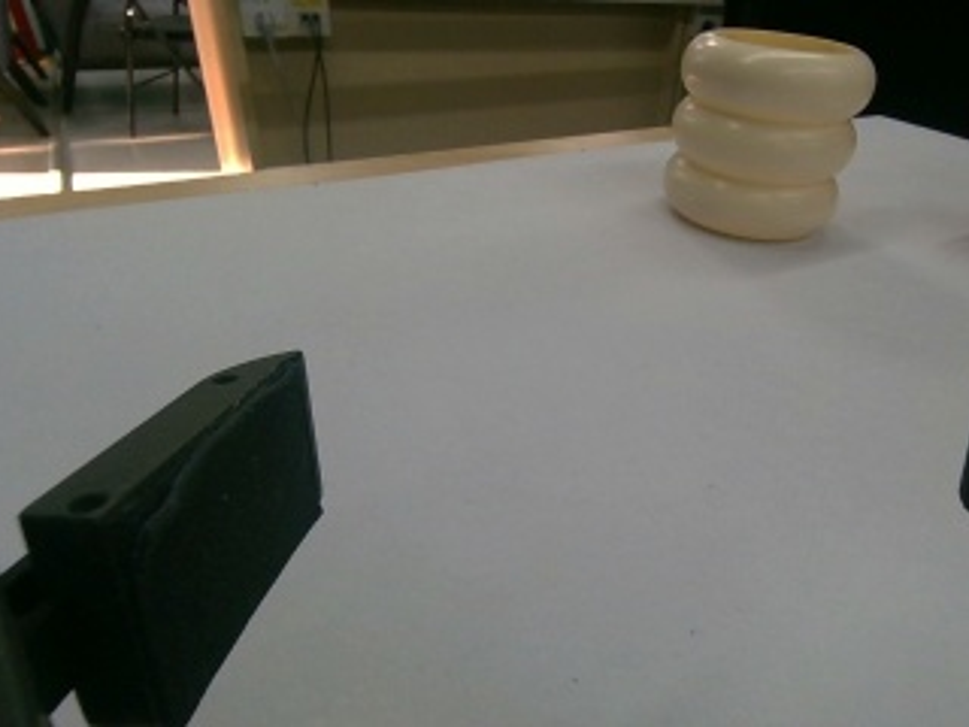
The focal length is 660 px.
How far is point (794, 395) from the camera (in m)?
0.253
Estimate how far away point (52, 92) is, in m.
2.882
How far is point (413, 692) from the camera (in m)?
0.143
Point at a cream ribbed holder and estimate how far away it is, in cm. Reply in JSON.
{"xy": [779, 86], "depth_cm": 32.5}
